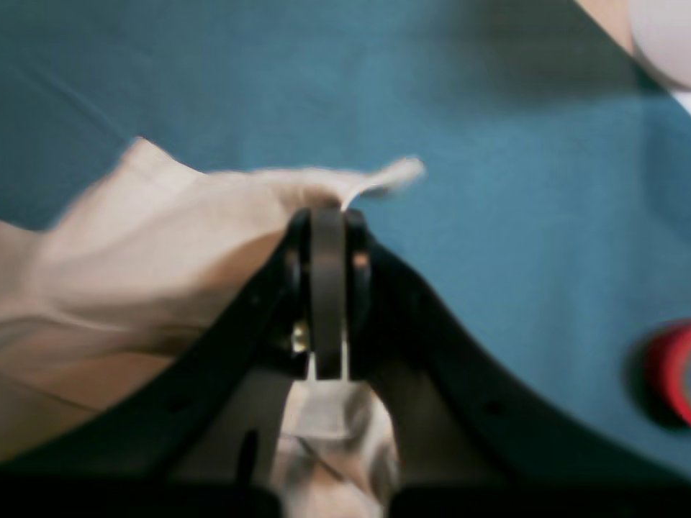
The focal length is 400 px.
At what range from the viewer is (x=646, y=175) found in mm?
191

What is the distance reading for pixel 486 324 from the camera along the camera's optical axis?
0.646 feet

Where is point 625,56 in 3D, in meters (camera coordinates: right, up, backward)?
(0.134, 0.097, -0.190)

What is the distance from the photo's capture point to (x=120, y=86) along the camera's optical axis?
0.695ft

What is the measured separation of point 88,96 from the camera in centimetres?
21.4

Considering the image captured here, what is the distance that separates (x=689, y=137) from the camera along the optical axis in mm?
189

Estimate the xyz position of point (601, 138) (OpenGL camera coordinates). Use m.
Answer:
(0.123, 0.058, -0.192)

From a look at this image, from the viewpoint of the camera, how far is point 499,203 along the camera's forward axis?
197mm

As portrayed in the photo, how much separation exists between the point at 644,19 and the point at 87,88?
0.28m

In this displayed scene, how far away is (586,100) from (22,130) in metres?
0.30

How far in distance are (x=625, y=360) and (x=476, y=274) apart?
8.1cm

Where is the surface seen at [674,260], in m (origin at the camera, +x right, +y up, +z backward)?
(0.156, -0.001, -0.190)

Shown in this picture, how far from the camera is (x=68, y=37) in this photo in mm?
214

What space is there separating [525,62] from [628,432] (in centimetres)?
18.5

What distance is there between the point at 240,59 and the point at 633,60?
7.63 inches

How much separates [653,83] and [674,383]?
0.14 meters

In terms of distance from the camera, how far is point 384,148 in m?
0.20

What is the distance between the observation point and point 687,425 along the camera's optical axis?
0.19 metres
